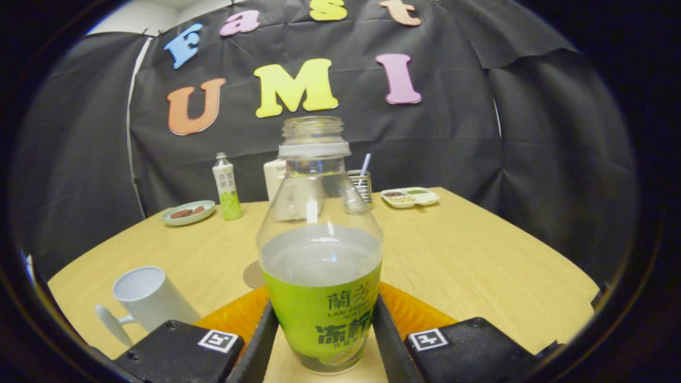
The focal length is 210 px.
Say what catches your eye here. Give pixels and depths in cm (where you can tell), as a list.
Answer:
- wooden table (478, 253): 29.3 cm
- white container (274, 178)
- orange coaster (232, 315): 8.3 cm
- clear uncapped juice bottle (321, 266)
- white snack tray (410, 197): 58.9 cm
- green plate (188, 213)

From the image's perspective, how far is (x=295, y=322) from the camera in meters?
0.089

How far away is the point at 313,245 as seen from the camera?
0.282 ft

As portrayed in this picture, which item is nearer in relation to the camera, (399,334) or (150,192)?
(399,334)

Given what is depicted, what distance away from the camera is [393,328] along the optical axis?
0.257ft

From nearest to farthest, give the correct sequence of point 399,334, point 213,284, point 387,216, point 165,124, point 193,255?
point 399,334
point 213,284
point 193,255
point 387,216
point 165,124

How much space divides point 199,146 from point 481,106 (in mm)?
1242

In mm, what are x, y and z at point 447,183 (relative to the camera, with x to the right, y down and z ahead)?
(446, -41, 798)

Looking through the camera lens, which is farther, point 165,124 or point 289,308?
point 165,124

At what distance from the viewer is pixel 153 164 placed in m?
0.717

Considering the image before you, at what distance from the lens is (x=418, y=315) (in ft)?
0.288

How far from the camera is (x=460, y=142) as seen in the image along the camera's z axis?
2.455 ft

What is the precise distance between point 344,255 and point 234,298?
0.231 m

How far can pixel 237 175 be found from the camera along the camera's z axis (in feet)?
2.574

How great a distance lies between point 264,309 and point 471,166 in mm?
917

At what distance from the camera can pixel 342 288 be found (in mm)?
83

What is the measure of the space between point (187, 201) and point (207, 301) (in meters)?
0.787

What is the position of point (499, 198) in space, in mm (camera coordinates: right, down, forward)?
(750, 29, 775)
